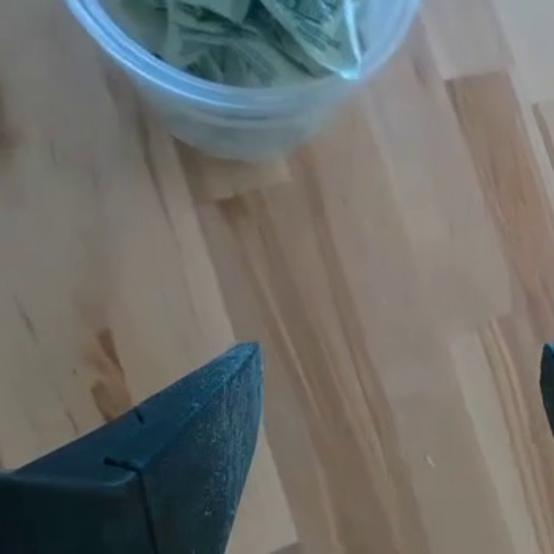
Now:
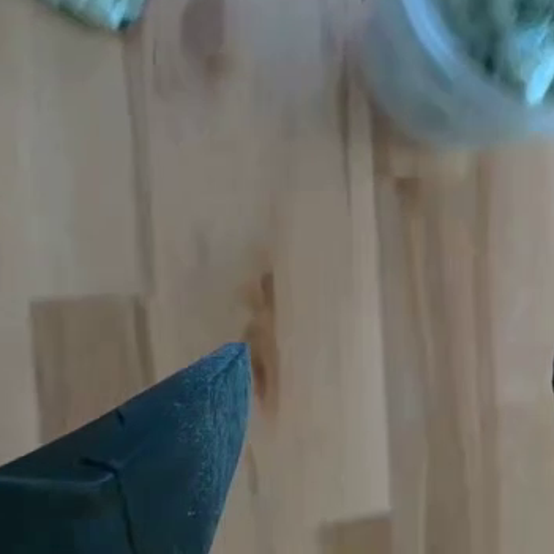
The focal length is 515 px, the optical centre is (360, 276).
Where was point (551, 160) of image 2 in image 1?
[379, 145]
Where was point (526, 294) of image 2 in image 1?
[387, 282]
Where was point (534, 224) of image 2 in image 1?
[377, 212]
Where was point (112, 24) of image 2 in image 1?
out of view
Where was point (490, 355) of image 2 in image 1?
[365, 353]
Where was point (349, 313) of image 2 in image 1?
[201, 347]
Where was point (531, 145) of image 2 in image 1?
[354, 137]
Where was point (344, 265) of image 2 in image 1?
[185, 301]
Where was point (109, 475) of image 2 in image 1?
on the gripper
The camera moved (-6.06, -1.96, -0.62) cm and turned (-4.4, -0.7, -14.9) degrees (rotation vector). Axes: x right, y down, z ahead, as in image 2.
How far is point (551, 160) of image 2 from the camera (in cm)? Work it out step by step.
Same point in image 1: (379, 145)
Lens distortion: small
Without the rotation = (379, 145) rotated by (4.4, 0.7, 14.9) degrees = (425, 113)
Disparity in x = 425 − 551 = -126 px
Pixels from centre = 425 − 360 = 65 px
Depth = (focal length × move right − pixels from centre × move ahead) / disparity = (515 × (-6.06) − 65 × (-0.62)) / (-126) = (-3120.9 − (-40.3)) / (-126) = -3080.6 / (-126) = 24.4 cm
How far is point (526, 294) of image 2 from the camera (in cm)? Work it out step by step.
Same point in image 1: (387, 282)
Lens distortion: small
Without the rotation = (387, 282) rotated by (4.4, 0.7, 14.9) degrees = (396, 250)
Disparity in x = 396 − 526 = -130 px
Pixels from centre = 396 − 360 = 36 px
Depth = (focal length × move right − pixels from centre × move ahead) / disparity = (515 × (-6.06) − 36 × (-0.62)) / (-130) = (-3120.9 − (-22.32)) / (-130) = -3098.58 / (-130) = 23.8 cm
